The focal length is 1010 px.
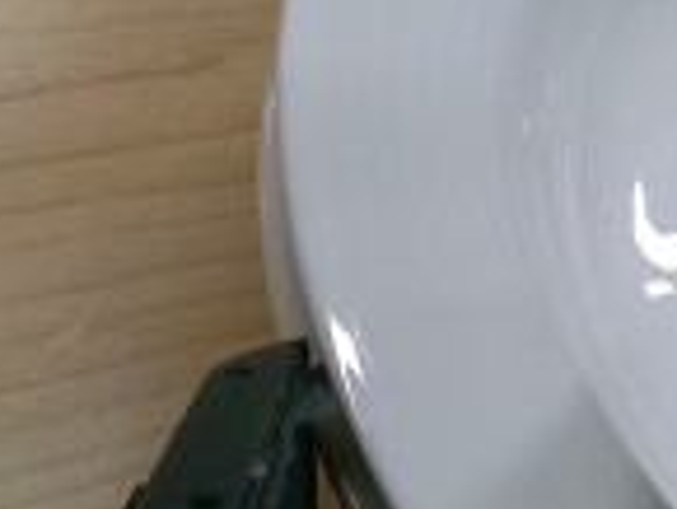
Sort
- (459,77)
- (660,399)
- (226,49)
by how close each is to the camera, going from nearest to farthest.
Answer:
(459,77) < (660,399) < (226,49)

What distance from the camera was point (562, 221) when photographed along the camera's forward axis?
139 millimetres

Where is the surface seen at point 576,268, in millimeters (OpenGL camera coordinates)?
(34, -2, -140)

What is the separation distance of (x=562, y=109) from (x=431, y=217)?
5.3cm

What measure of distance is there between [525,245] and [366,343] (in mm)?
22

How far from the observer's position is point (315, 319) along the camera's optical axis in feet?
0.303

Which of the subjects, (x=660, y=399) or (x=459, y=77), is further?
(x=660, y=399)

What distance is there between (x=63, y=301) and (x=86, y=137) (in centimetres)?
3.2

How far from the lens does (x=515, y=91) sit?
0.391 ft

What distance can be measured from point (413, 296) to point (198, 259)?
0.071 m

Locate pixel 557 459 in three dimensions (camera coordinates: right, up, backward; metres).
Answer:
(0.020, -0.019, -0.091)

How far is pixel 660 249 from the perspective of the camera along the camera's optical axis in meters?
0.157

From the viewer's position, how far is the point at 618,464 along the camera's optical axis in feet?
0.300

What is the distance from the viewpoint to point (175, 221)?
0.164m

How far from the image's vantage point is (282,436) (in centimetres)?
8.2

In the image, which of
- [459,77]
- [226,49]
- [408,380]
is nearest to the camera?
[408,380]

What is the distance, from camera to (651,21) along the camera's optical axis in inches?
6.49

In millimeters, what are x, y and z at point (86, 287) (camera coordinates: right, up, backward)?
(-36, -5, -152)

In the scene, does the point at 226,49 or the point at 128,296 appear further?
the point at 226,49

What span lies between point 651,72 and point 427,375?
0.094m

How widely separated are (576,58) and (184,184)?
65 mm

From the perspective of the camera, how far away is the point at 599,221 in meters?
0.150

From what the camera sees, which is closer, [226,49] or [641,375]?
[641,375]
